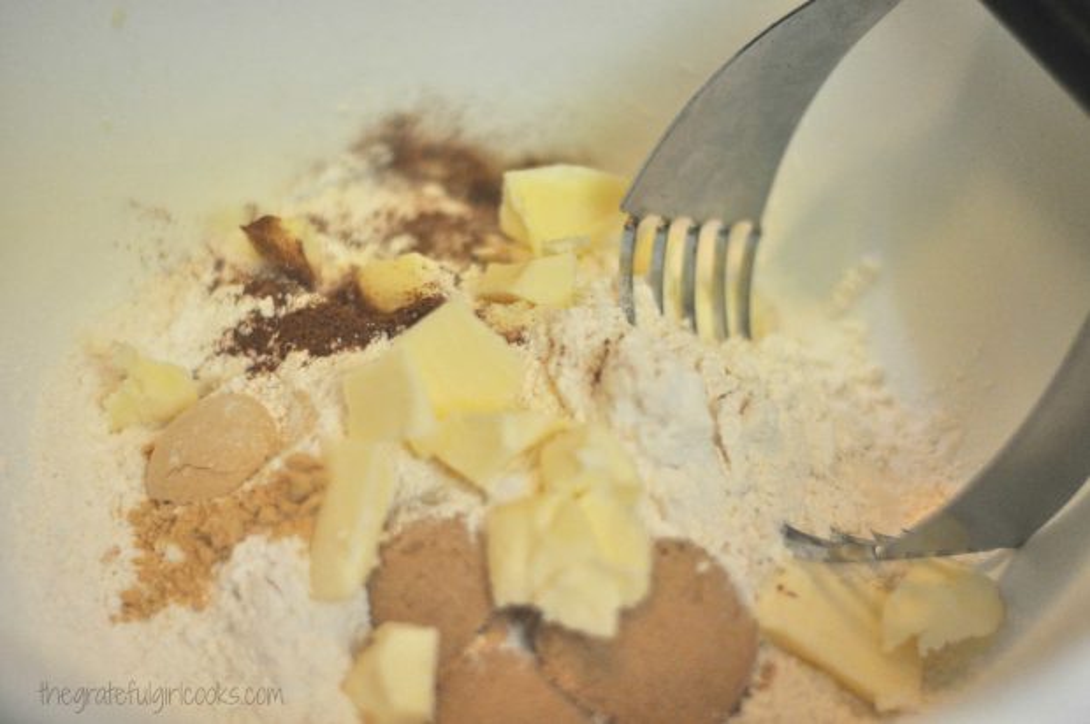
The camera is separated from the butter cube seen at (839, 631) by 20.0 cm.
